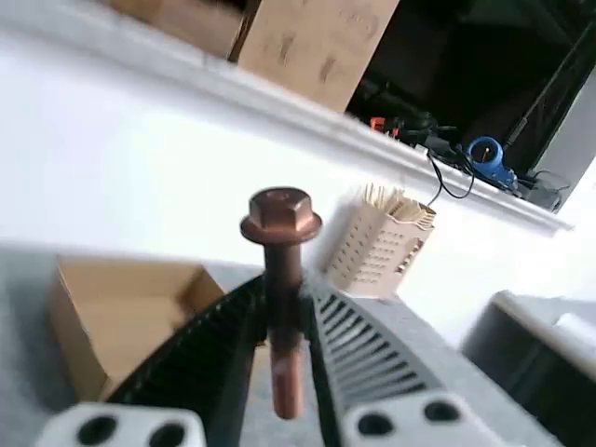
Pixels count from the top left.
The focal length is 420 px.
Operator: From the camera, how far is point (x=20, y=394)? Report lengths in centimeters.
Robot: roughly 30.8 cm
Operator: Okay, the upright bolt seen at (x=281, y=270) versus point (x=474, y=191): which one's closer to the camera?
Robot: the upright bolt seen at (x=281, y=270)
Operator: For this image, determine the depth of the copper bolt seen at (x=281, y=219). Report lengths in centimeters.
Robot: roughly 10.8 cm
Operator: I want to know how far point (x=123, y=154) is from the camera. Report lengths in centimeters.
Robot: roughly 48.2 cm
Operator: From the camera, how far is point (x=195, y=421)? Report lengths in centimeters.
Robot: roughly 7.3 cm
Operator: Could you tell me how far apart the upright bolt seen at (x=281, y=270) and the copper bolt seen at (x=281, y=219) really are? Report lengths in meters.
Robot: roughly 0.017 m
